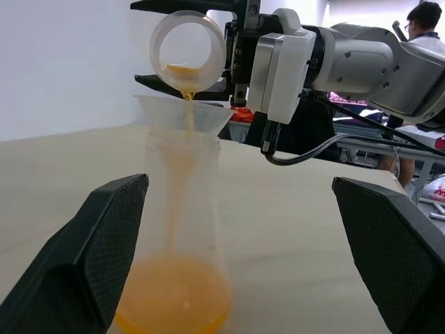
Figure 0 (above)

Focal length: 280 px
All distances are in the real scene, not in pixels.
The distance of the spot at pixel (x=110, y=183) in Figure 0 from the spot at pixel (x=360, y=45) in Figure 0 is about 8 inches.
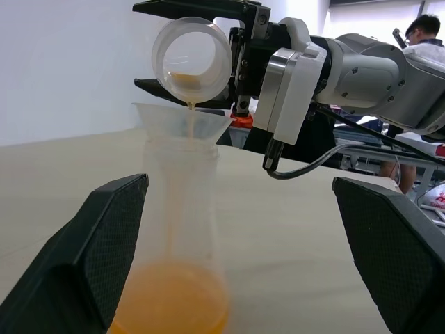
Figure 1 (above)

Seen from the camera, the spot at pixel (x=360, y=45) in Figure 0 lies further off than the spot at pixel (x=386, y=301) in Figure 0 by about 5 inches.
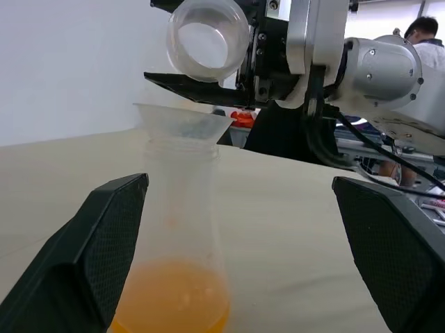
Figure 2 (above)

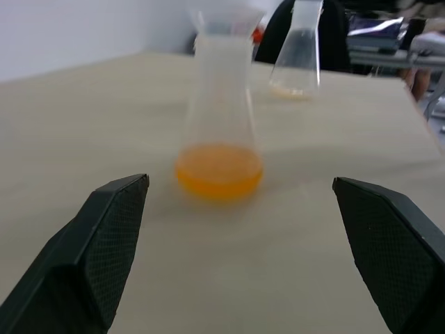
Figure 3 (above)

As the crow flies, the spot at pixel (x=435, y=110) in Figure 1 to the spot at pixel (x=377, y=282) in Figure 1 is 8 inches.
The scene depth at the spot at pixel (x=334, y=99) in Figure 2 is 9 inches.
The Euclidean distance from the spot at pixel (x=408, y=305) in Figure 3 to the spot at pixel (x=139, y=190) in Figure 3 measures 3 inches.
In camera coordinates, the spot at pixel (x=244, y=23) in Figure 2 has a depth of 7 inches.
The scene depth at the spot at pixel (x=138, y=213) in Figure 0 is 4 inches.
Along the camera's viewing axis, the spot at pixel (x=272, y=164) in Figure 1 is 7 inches out.
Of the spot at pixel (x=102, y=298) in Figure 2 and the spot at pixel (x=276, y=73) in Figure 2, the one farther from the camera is the spot at pixel (x=276, y=73) in Figure 2.
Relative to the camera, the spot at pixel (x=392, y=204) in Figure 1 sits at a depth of 3 inches.
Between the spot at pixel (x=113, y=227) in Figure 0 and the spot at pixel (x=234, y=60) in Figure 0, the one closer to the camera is the spot at pixel (x=113, y=227) in Figure 0.
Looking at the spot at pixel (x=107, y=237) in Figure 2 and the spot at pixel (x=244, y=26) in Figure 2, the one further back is the spot at pixel (x=244, y=26) in Figure 2.
